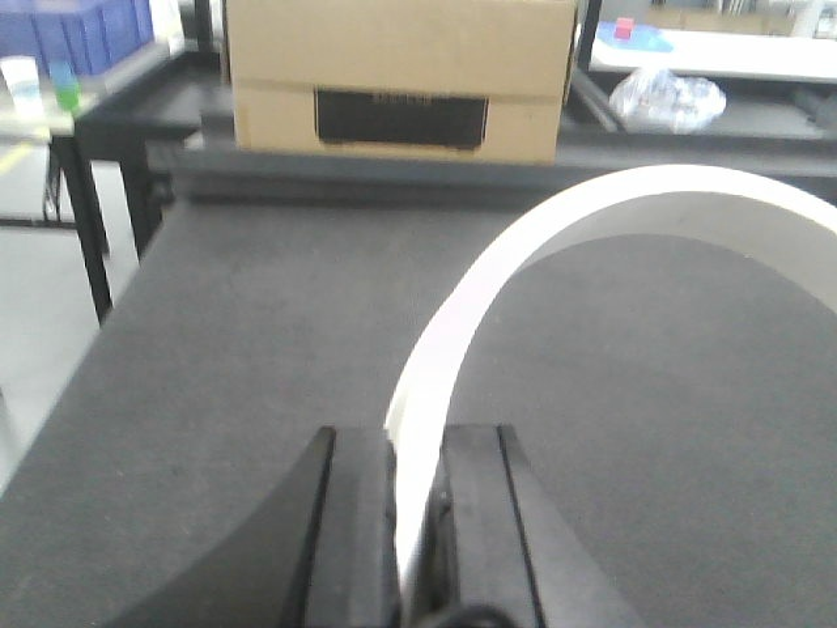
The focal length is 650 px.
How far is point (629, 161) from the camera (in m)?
1.16
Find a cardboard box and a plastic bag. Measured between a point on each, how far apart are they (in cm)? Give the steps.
Cardboard box: pixel (434, 79), depth: about 90.1 cm
Plastic bag: pixel (651, 98), depth: about 167.0 cm
Offset in the image plane: about 61.9 cm
Depth offset = 167.0 - 90.1 = 76.9 cm
Straight-line distance = sqrt(offset in the image plane^2 + depth offset^2) = sqrt(61.9^2 + 76.9^2) = 98.7 cm
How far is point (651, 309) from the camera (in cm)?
77.5
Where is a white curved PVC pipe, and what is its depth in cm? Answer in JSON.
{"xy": [786, 228], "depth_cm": 15.7}
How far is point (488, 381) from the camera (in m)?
0.64
